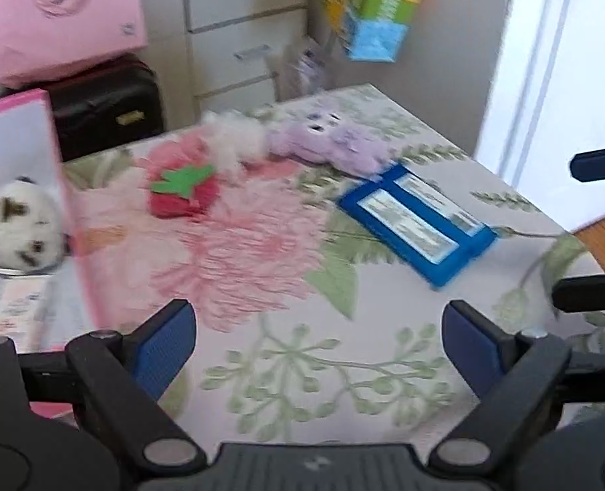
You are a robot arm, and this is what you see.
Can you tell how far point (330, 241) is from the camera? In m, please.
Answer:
0.427 m
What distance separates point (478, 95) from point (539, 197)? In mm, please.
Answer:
418 mm
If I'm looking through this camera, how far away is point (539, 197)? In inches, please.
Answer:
44.4 in
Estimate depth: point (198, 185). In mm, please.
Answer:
427 mm
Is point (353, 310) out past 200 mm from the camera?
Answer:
yep
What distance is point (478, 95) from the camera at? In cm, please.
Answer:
84.3 cm
